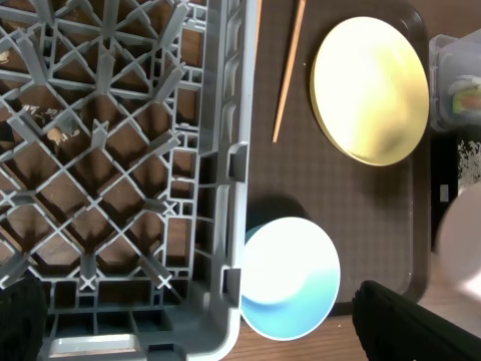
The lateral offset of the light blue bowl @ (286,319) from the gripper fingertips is 89 mm right.
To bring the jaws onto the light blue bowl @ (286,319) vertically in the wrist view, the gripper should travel 205 mm down.
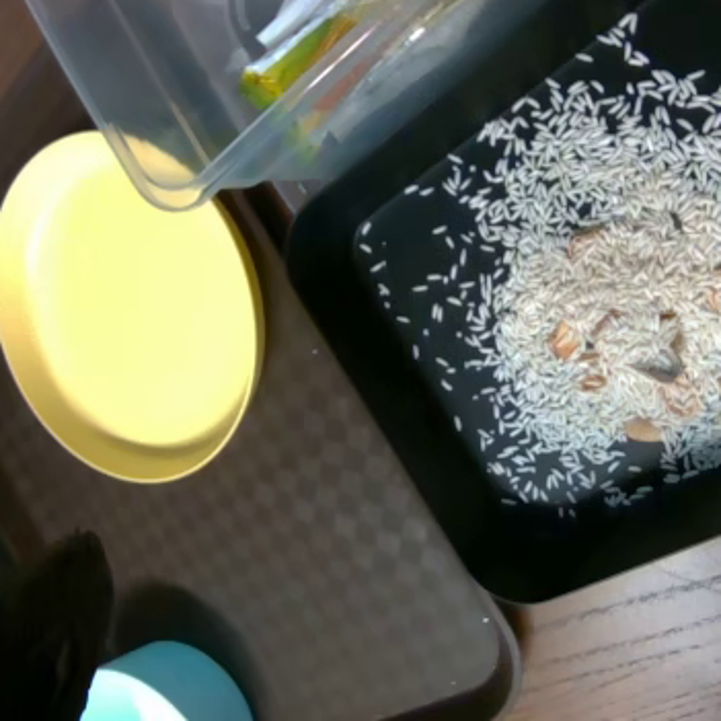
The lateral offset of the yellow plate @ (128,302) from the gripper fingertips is 167 mm left.
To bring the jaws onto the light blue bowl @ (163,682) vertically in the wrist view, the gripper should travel 246 mm down.
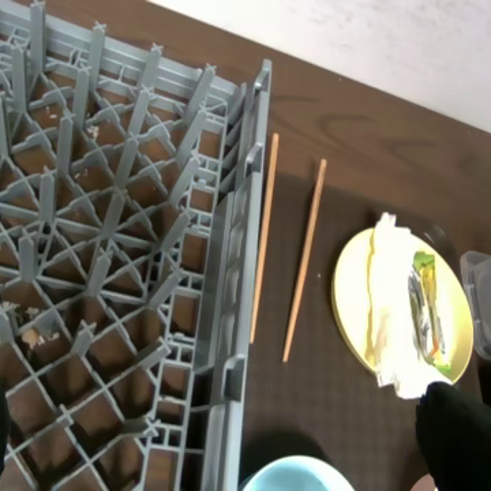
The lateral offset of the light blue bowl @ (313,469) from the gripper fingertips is 79 mm right.
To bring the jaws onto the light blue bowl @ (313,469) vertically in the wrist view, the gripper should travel 246 mm down.
